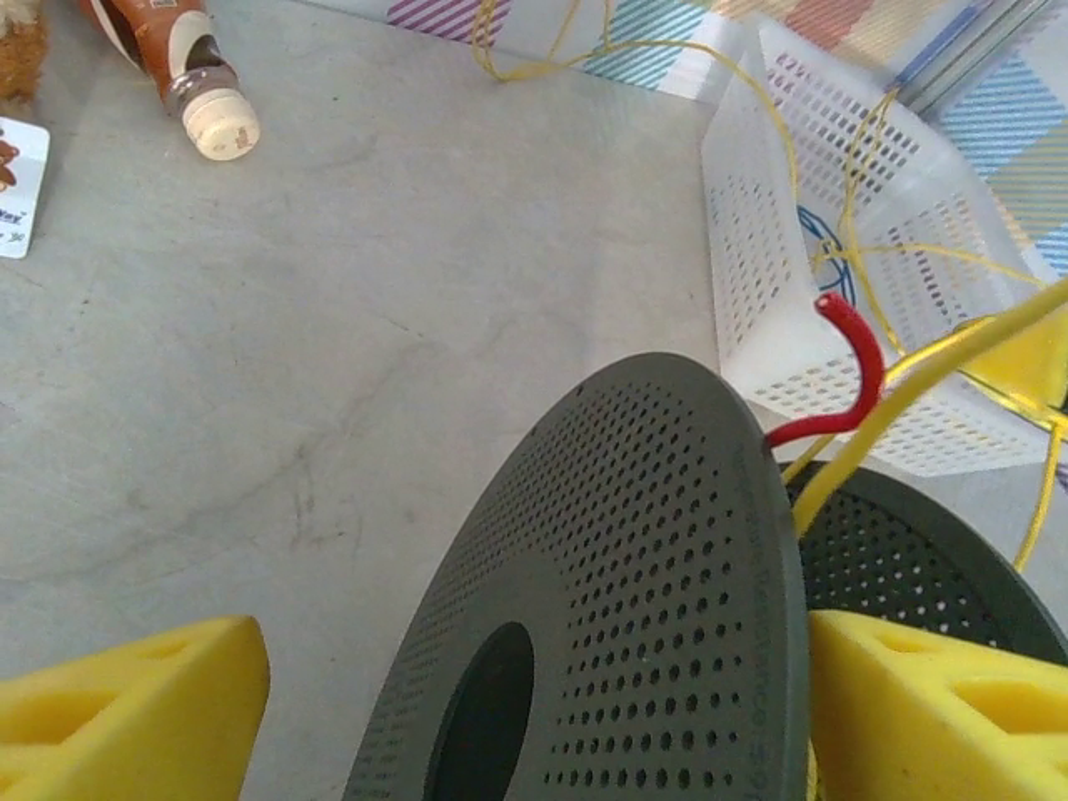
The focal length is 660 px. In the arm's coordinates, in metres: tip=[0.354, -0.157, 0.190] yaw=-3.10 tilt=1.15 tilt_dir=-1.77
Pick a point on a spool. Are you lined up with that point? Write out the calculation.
Spool: pixel (649, 551)
Going straight down, the gripper lands at: (290, 782)
Offset right in the image ~ 0.019 m
Offset up in the image ~ 0.016 m
Image right, in the arm's axes = (cos(yaw), sin(yaw)) = (cos(-3.10), sin(-3.10)) = (-0.999, -0.042)
Image up, in the arm's axes = (-sin(yaw), cos(yaw)) = (0.042, -0.999)
Move = offset right * image right + offset up * image up = 0.019 * (-0.999, -0.042) + 0.016 * (0.042, -0.999) = (-0.018, -0.017) m
Target = tip + move = (0.354, -0.157) + (-0.018, -0.017) = (0.336, -0.174) m
Distance to move = sqrt((-0.018)**2 + (-0.017)**2) = 0.025 m
Lined up (within 0.02 m)? 0.025 >= 0.02, so no
